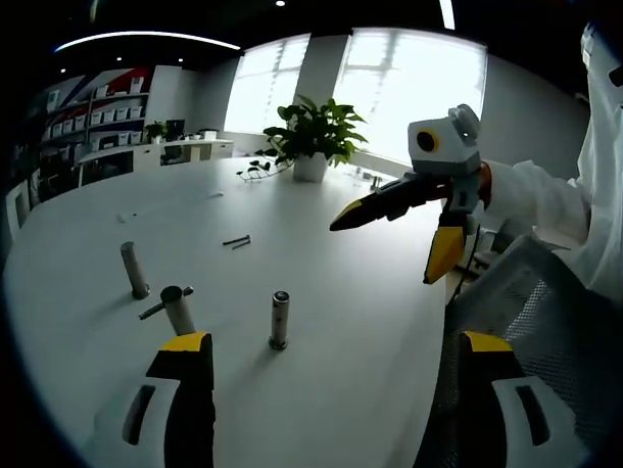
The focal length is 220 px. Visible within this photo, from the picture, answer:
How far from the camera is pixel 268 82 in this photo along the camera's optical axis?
293.6 cm

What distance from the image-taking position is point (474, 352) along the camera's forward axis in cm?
6.4

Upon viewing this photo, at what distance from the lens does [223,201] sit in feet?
1.65

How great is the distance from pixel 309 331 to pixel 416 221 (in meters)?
0.58

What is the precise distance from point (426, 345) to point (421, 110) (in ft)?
8.07

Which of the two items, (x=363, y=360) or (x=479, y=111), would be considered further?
(x=479, y=111)

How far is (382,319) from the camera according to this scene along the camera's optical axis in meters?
0.24

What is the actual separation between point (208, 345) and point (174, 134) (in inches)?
153.62

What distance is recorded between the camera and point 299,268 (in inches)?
12.12

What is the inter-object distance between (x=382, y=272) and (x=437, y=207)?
84.2 cm

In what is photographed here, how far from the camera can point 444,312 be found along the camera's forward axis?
0.27 m

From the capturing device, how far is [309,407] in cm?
13.0

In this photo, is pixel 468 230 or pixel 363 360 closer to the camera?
pixel 468 230

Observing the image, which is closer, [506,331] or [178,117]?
[506,331]

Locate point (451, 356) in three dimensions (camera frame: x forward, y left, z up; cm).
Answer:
(19.6, -17.4, -15.4)

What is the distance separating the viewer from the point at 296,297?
252 millimetres

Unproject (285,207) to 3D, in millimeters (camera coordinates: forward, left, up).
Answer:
(529, 65, 64)
